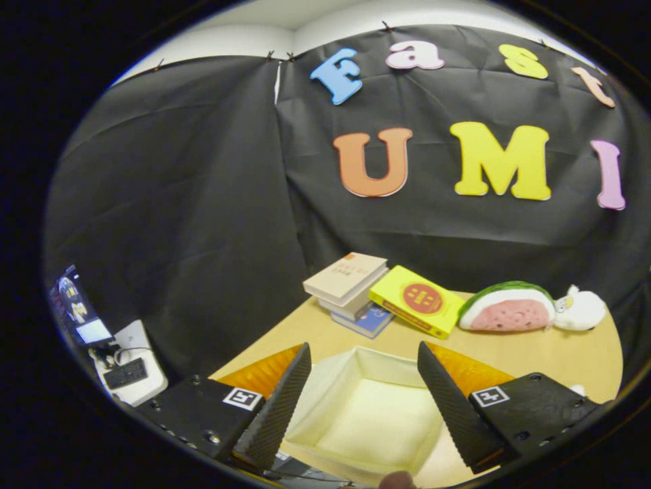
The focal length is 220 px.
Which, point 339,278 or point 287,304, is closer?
point 339,278

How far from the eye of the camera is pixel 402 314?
539 millimetres

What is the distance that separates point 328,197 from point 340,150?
248 millimetres

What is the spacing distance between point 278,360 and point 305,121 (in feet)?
3.533

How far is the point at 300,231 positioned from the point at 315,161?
390mm

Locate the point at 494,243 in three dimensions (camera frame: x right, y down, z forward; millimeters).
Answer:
(590, -8, 604)

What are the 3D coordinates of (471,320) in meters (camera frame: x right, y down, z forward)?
(0.380, 0.239, 0.455)

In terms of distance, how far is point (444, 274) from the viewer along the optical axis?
76.0cm

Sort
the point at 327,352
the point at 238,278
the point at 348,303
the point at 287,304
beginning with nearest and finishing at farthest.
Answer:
1. the point at 327,352
2. the point at 348,303
3. the point at 238,278
4. the point at 287,304

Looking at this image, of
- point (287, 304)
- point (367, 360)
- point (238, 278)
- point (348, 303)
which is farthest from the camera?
point (287, 304)

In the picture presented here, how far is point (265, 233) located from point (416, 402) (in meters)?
0.899

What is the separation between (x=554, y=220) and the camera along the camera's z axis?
0.431m

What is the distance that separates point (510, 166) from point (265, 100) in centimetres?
110.4

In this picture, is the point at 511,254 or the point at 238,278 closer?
the point at 511,254

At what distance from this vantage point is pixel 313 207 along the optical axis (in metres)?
0.998

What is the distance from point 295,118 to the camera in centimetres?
87.9

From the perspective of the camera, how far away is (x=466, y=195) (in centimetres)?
64.0

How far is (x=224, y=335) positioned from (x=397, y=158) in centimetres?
113.4

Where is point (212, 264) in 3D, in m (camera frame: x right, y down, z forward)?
(-0.471, 0.088, 0.810)

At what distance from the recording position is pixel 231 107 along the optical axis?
70.8 cm

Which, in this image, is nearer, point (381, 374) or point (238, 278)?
point (381, 374)

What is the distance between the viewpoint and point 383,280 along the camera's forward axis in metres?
0.633

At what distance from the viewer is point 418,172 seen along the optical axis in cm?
72.6
